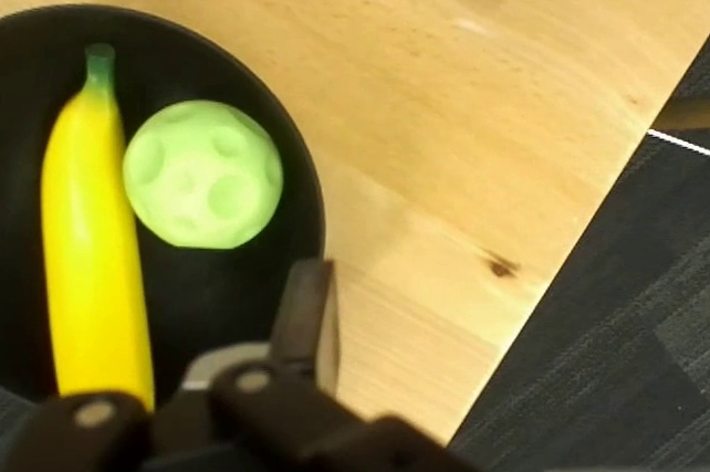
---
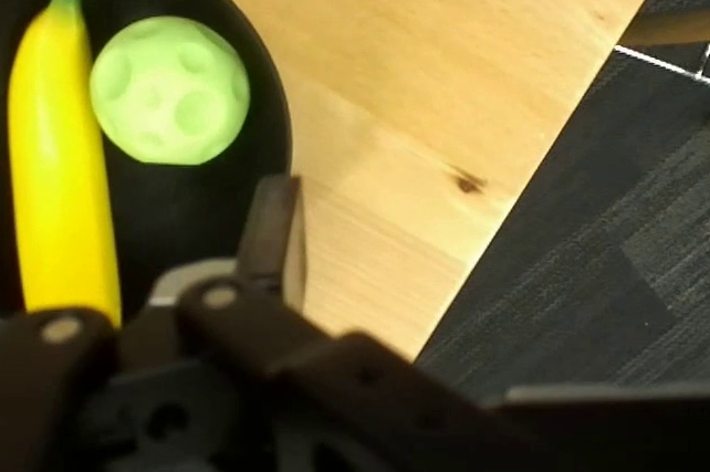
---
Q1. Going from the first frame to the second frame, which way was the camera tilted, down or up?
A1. Down

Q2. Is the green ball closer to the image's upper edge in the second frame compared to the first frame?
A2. Yes

